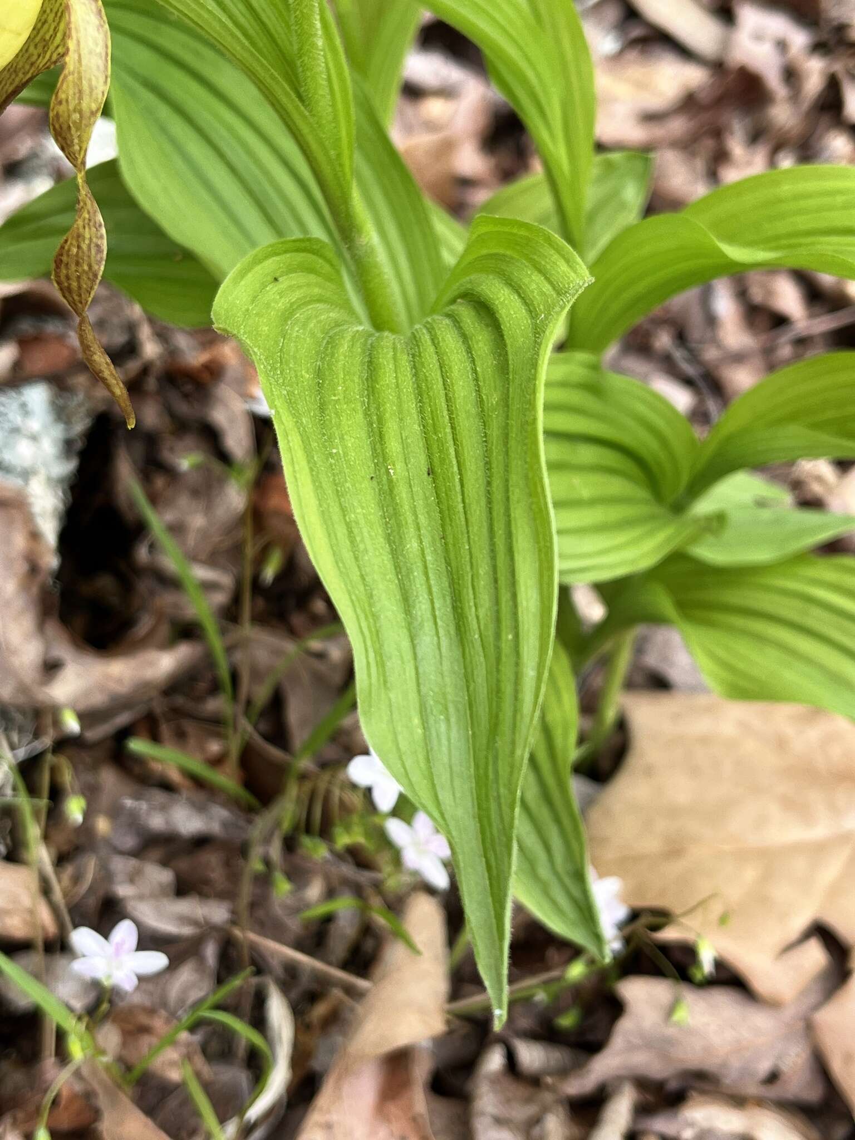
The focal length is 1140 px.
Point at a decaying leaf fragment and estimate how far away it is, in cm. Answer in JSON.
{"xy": [710, 1043], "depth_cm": 22.5}
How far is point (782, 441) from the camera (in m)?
0.20
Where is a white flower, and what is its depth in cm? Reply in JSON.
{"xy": [114, 957], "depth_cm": 19.2}
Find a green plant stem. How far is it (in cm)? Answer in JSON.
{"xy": [372, 270], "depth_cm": 17.8}
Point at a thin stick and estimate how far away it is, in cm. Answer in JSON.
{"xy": [302, 960], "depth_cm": 22.1}
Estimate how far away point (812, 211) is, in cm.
17.1
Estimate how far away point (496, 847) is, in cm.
14.0
